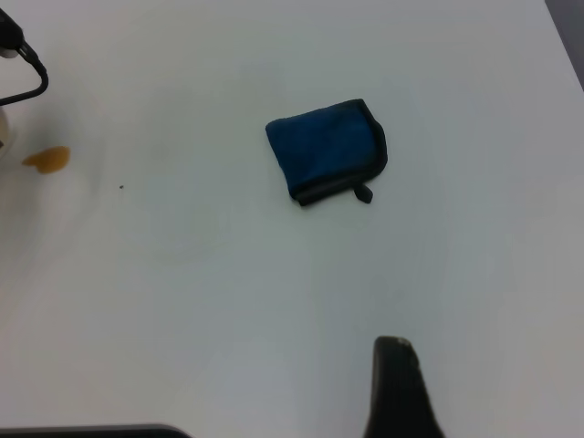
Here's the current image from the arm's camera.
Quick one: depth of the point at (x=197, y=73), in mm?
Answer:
665 mm.
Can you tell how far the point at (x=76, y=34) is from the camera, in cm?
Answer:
71 cm.
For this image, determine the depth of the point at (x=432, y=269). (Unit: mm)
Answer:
514 mm.
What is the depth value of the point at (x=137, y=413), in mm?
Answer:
459 mm.
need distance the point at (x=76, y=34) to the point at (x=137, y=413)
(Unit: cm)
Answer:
49 cm.
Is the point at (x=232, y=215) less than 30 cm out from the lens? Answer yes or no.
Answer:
No.
